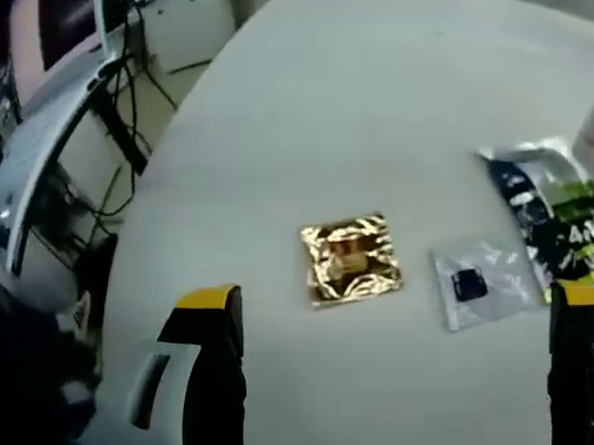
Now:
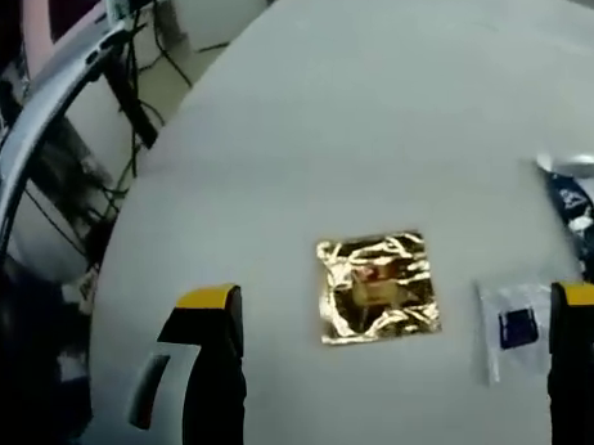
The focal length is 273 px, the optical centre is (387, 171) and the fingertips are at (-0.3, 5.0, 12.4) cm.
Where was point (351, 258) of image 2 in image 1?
[329, 238]
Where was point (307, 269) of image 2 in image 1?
[295, 250]
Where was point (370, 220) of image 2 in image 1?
[342, 208]
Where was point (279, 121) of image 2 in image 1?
[261, 134]
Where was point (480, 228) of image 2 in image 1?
[431, 207]
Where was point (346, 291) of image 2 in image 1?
[327, 263]
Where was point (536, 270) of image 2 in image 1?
[482, 238]
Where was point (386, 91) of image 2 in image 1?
[349, 102]
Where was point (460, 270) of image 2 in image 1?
[417, 241]
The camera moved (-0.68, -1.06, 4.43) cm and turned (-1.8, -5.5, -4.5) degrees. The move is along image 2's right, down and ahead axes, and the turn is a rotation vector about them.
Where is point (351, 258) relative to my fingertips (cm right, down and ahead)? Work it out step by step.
In image 1: (329, 238)
Lens distortion: small
Corrected for the turn = (329, 238) rotated by (1.8, 5.5, 4.5) degrees = (352, 224)
Parallax in y = 224 - 258 = -34 px
Pixels from centre = 224 - 171 = 53 px
Depth = (focal length · move down - pixels from centre · move ahead) / parallax = (273 · (-1.06) - 53 · 4.43) / (-34) = (-289.38 - 234.79) / (-34) = -524.17 / (-34) = 15.4 cm
Right of the camera ≈ -2.1 cm
Down from the camera ≈ 5.2 cm
From the fingertips = (right, down, depth) - fingertips = (-2.1, 5.2, 15.4) - (-0.3, 5.0, 12.4) = (-1.8, 0.2, 3.0) cm
Between the fingers? no
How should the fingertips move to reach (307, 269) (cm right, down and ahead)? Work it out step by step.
In image 1: (295, 250)
Lens distortion: small
Corrected for the turn = (295, 250) rotated by (1.8, 5.5, 4.5) degrees = (319, 233)
Parallax in y = 233 - 269 = -36 px
Pixels from centre = 233 - 171 = 62 px
Depth = (focal length · move down - pixels from centre · move ahead) / parallax = (273 · (-1.06) - 62 · 4.43) / (-36) = (-289.38 - 274.66) / (-36) = -564.04 / (-36) = 15.7 cm
Right of the camera ≈ -5.0 cm
Down from the camera ≈ 6.1 cm
From the fingertips = (right, down, depth) - fingertips = (-5.0, 6.1, 15.7) - (-0.3, 5.0, 12.4) = (-4.7, 1.1, 3.3) cm
Between the fingers? no
